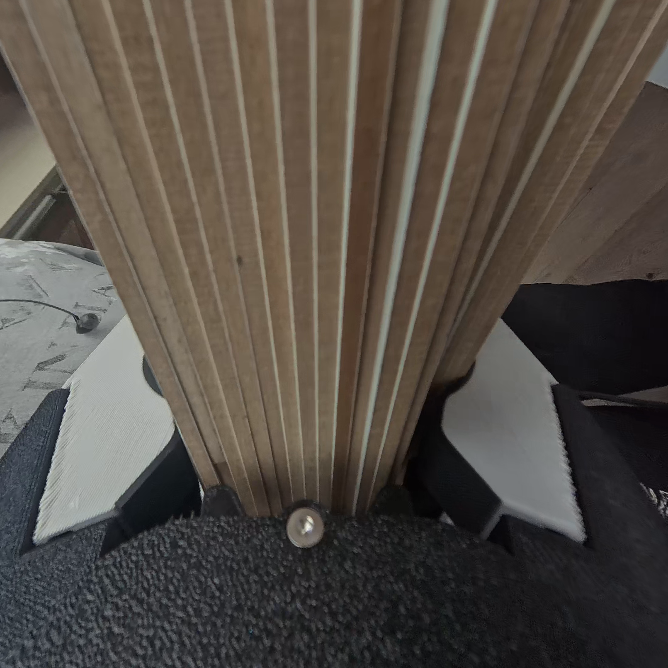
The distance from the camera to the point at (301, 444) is 0.077 m.
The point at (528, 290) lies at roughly 0.462 m from the camera.
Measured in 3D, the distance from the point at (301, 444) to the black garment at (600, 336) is 0.504 m.
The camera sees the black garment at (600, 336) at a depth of 0.448 m.
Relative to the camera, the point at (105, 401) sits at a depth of 0.075 m.
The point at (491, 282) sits 0.064 m from the camera.
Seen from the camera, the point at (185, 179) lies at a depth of 0.041 m.
